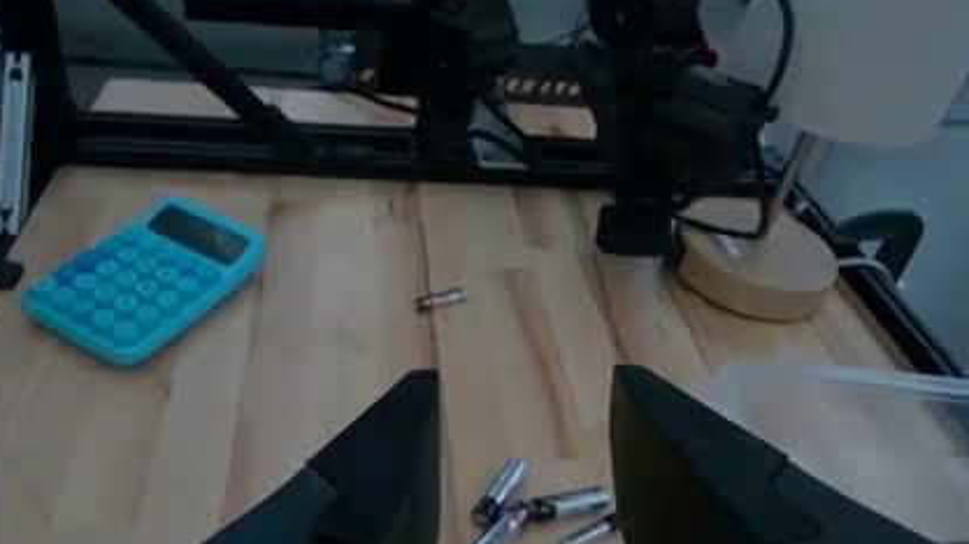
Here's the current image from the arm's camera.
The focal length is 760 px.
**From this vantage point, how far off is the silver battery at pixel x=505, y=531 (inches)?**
I'd estimate 17.2 in.

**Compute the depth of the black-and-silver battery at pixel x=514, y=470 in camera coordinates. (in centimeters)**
About 46.8 cm.

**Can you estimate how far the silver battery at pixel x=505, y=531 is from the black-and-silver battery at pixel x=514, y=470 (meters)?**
About 0.042 m.

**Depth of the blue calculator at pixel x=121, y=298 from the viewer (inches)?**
Approximately 20.9 in.

